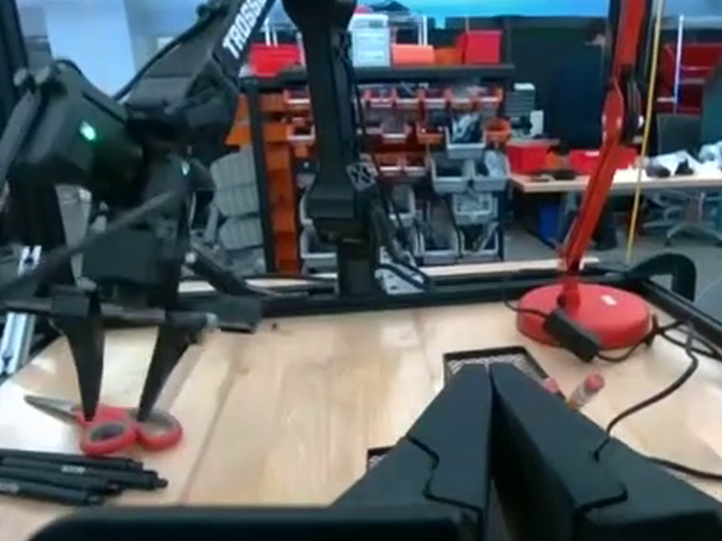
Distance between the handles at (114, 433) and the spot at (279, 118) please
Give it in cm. I'd say 225 centimeters.
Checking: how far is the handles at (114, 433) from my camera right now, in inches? The camera is 19 inches from the handles at (114, 433).
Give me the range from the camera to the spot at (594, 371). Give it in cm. It's 55 centimeters away.
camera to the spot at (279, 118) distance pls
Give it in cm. Depth: 259 centimeters.
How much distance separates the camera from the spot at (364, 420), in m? 0.50 meters, roughly.
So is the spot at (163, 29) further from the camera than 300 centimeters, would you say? yes
